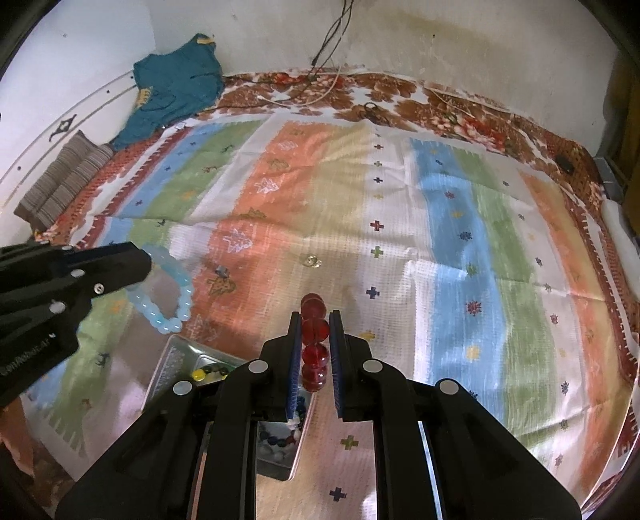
Query: 30 inches — is the spot at column 456, row 297 closer than that to the camera? Return JSON.
Result: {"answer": true}
Query: In the actual world, the spot at column 454, row 213 is how far from the tray near column 176, row 360 in inches? Round it. Return JSON.
Result: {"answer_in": 18}
Query: How far is the tray near column 176, row 360 from where the picture was taken in inches? Round it. Return JSON.
Result: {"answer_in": 8}
Query: What's the distance to the spot at column 260, row 119 from the camera position in inches? Round it. Return JSON.
Result: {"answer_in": 23}
